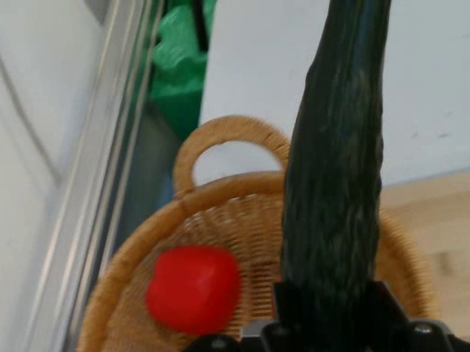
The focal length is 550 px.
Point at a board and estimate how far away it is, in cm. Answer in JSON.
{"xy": [456, 246], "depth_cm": 43.7}
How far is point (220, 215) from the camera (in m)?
0.47
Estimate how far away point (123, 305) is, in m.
0.46
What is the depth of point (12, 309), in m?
0.57
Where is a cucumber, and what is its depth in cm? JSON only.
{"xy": [339, 183], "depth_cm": 16.1}
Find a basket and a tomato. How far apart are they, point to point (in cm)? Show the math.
Basket: pixel (133, 300), depth ≈ 46.6 cm
Tomato: pixel (192, 287), depth ≈ 41.5 cm
Gap in the image plane ≈ 5.6 cm
Depth gap = 46.6 - 41.5 = 5.1 cm
Total distance = sqrt(gap in the image plane^2 + depth gap^2) = sqrt(5.6^2 + 5.1^2) = 7.6 cm
